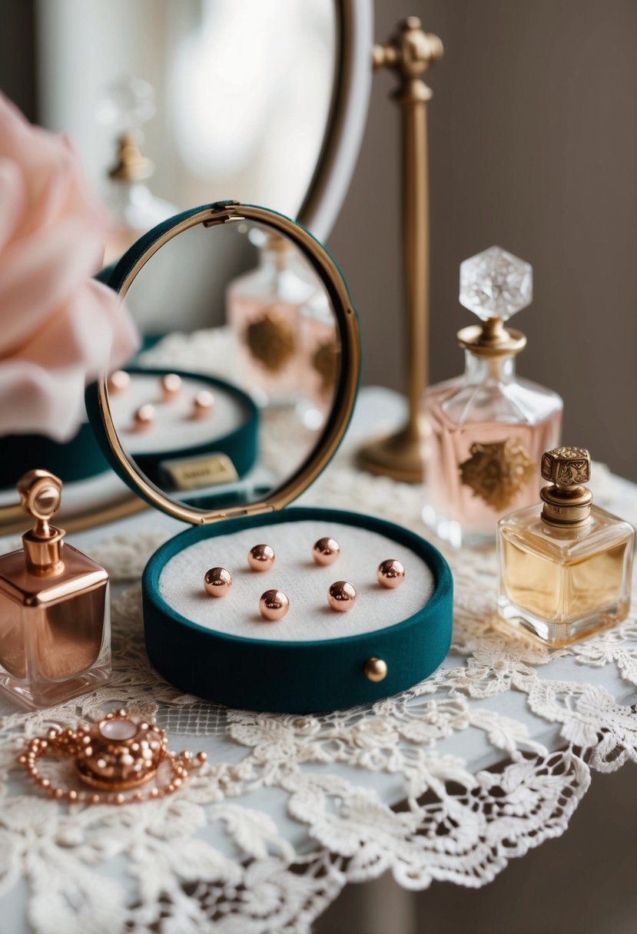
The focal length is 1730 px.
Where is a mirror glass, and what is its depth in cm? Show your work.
Position in the image: (226, 366)
Edge pixels: (204, 509), (248, 223)
Size in pixels = √((248 − 204)² + (509 − 223)²) = 289 px
Actual size ≈ 11.1 cm
Distance = focal length × actual size ÷ size in pixels = 1730 × 11.1 ÷ 289 = 66.4 cm
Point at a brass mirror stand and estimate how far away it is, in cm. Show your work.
Position in the image: (415, 240)
Edge pixels: (403, 479), (415, 16)
Size in pixels = √((415 − 403)² + (479 − 16)²) = 463 px
Actual size ≈ 18.1 cm
Distance = focal length × actual size ÷ size in pixels = 1730 × 18.1 ÷ 463 = 67.6 cm
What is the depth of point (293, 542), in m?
0.567
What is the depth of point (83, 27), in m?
0.632
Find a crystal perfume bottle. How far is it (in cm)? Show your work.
Position in the image: (488, 412)
Edge pixels: (471, 544), (505, 252)
Size in pixels = √((505 − 471)² + (544 − 252)²) = 294 px
Actual size ≈ 10.2 cm
Distance = focal length × actual size ÷ size in pixels = 1730 × 10.2 ÷ 294 = 60.0 cm
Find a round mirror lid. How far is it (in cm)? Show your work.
Position in the image: (341, 389)
Edge pixels: (204, 523), (268, 209)
Size in pixels = √((268 − 204)² + (523 − 209)²) = 320 px
Actual size ≈ 10.4 cm
Distance = focal length × actual size ÷ size in pixels = 1730 × 10.4 ÷ 320 = 56.2 cm
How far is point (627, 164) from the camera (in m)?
0.844
